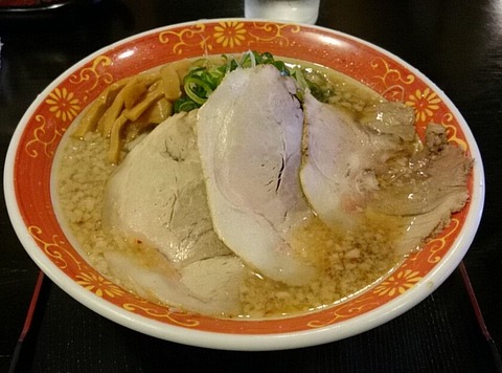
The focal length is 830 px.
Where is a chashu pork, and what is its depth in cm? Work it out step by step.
Location: (256, 170)
Edges: (244, 69), (269, 277)
Size in the image = √((269 − 244)² + (277 − 69)²) = 209 px
Physical size ≈ 9.5 cm
Depth = focal length × physical size ÷ size in the image = 830 × 9.5 ÷ 209 = 37.7 cm
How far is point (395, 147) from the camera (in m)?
0.418
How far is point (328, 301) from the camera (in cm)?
35.7
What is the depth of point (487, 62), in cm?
54.4
